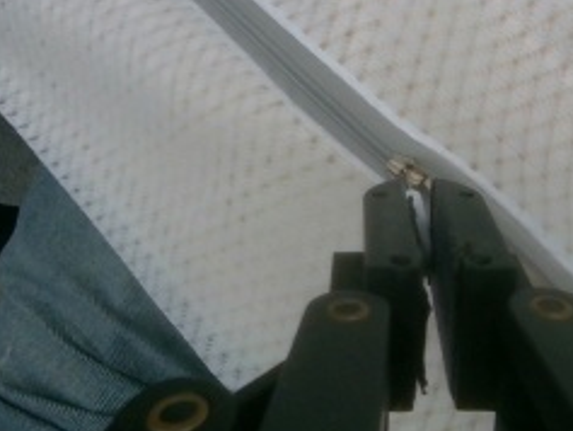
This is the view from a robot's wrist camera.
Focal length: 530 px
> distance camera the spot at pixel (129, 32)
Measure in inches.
7.3
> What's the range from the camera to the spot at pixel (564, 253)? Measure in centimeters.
13.0
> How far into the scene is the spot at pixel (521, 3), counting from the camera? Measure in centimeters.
14.7
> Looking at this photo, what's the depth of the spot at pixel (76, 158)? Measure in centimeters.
19.4
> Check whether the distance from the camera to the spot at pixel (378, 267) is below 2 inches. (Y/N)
N.
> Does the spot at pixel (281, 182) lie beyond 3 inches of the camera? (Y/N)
Y.
